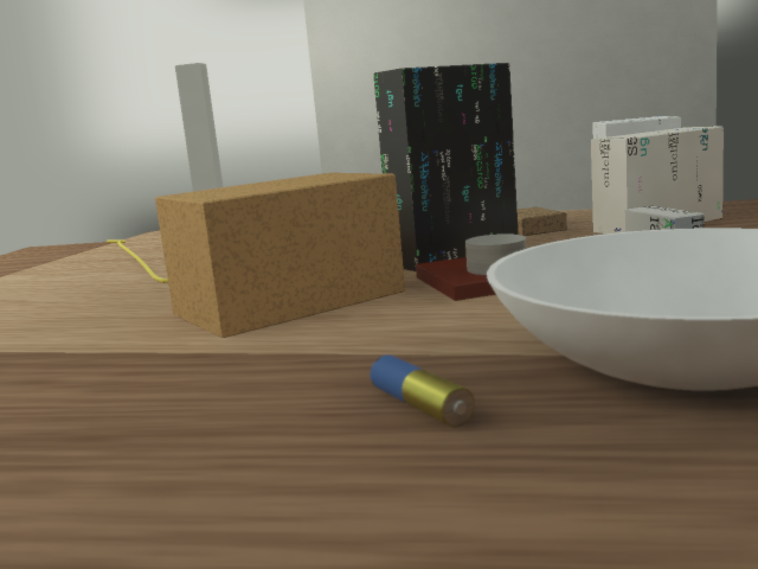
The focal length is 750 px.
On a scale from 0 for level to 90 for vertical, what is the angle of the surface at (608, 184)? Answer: 90 deg
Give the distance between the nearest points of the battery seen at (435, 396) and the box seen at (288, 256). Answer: 12.4 centimetres
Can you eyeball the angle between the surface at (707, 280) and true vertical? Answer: 45 deg
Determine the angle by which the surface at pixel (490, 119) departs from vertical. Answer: 0 deg
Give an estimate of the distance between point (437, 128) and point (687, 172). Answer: 21.4 centimetres
